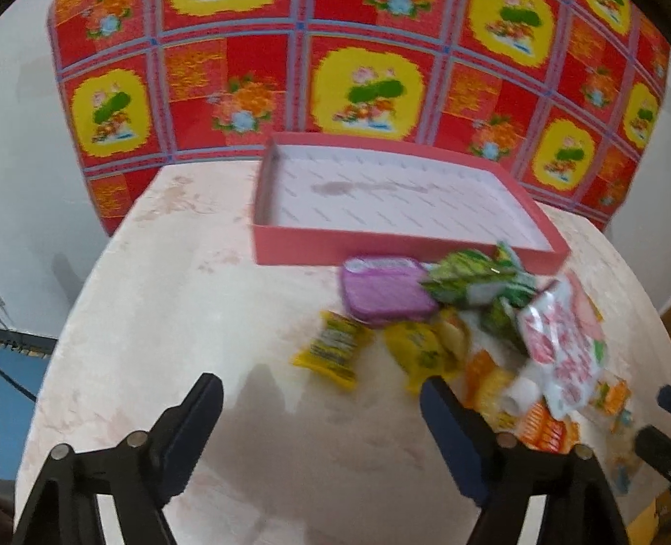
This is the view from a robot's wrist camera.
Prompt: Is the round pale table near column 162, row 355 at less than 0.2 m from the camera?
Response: yes

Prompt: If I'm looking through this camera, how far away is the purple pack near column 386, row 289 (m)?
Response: 0.172 m

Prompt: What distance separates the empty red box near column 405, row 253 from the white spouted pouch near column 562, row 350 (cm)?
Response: 11.8 cm

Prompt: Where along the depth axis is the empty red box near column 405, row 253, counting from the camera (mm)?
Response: 197 mm

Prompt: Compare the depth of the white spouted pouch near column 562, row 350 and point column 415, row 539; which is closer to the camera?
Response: point column 415, row 539

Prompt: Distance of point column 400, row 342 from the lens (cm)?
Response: 15.3 cm

